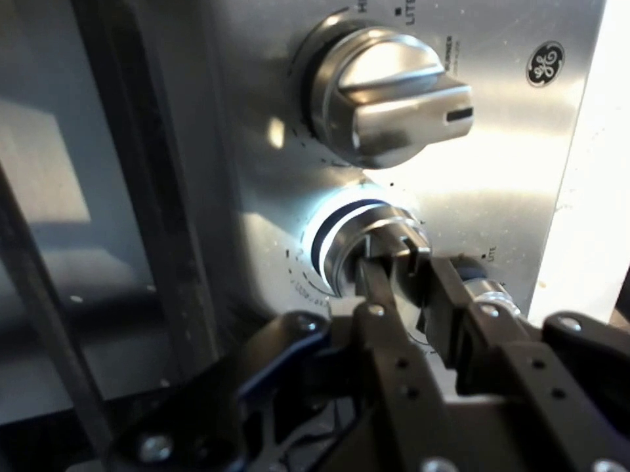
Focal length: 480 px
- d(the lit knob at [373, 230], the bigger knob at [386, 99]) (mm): 55
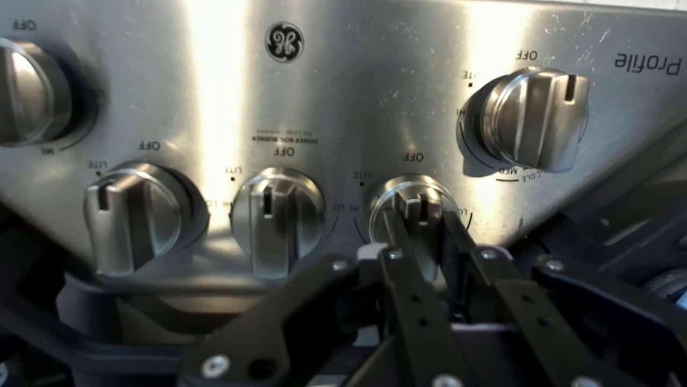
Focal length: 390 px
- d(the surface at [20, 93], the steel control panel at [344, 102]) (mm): 126
